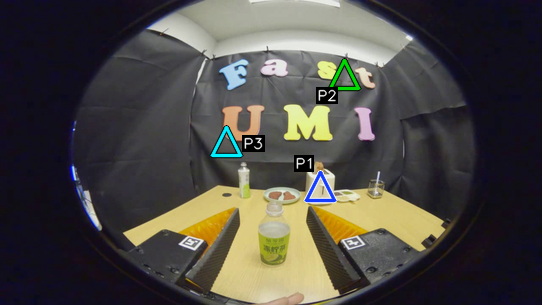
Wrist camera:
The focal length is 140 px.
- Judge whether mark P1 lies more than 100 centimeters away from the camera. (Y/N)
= N
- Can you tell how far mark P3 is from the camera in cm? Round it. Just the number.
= 89
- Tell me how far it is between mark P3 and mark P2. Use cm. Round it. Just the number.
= 115
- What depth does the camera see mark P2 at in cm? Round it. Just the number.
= 85
